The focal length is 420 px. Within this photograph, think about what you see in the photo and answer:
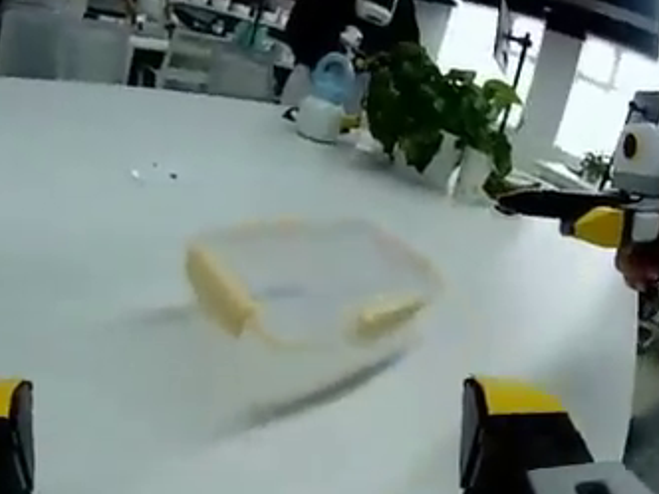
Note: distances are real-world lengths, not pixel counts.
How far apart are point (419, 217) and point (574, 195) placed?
0.329 metres

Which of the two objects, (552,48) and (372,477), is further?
(552,48)

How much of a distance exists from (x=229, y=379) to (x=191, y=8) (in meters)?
5.245

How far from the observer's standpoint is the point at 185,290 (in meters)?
0.316

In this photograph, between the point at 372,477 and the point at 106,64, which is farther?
the point at 106,64

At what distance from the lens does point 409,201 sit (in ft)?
2.486

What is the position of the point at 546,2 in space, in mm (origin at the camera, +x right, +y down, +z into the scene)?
(3200, -3185, 4573)

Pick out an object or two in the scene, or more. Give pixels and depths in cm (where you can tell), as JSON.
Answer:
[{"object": "potted plant", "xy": [435, 116], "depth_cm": 78.5}, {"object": "white jug", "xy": [324, 116], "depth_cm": 95.1}, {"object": "clear plastic food container", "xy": [306, 284]}]

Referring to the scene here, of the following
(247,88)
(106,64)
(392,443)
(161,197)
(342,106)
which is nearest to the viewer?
(392,443)

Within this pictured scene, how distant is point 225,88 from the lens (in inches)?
102.92

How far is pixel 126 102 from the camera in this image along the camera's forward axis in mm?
791

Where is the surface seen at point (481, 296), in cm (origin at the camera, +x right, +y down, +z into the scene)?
(18.4, 6.3, 48.6)

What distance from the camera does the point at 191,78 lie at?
8.597 ft

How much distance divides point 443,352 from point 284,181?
1.233 feet

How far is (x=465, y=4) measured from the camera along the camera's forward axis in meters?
5.227

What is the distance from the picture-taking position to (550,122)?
499.2cm

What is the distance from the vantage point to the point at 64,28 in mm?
1005

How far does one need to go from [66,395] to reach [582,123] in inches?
237.69
